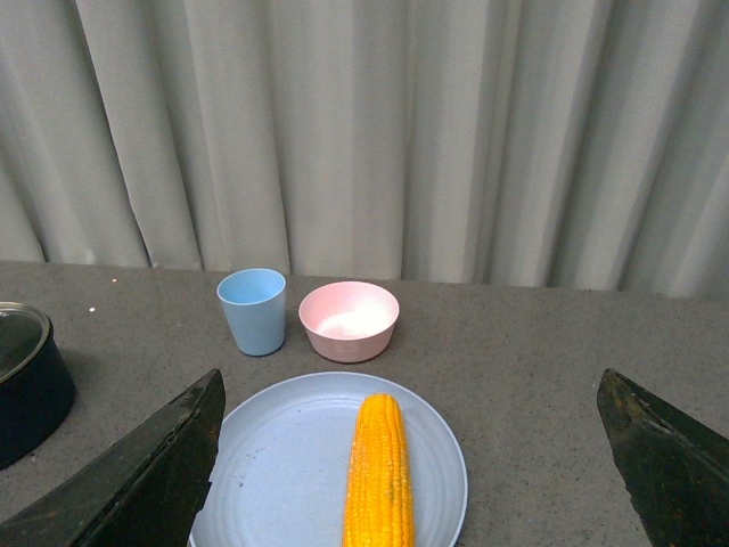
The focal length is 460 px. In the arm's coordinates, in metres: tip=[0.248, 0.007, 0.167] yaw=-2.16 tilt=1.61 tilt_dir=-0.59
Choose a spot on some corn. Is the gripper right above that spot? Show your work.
Corn: at (379, 478)
Where the gripper would land: below the picture
Error right in the picture ≈ -0.003 m
Error up in the picture ≈ 0.156 m
Picture right, in the arm's axes = (cos(yaw), sin(yaw)) = (cos(-2.16), sin(-2.16)) = (-0.556, -0.831)
Picture up, in the arm's axes = (-sin(yaw), cos(yaw)) = (0.831, -0.556)
Move = error right × picture right + error up × picture up = -0.003 × (-0.556, -0.831) + 0.156 × (0.831, -0.556) = (0.131, -0.084) m
New position = tip + move = (0.248, 0.007) + (0.131, -0.084) = (0.379, -0.077) m
Length of the move = √(0.131² + (-0.084)²) = 0.156 m
Lined up (within 0.02 m)? 0.156 ≥ 0.02, so no
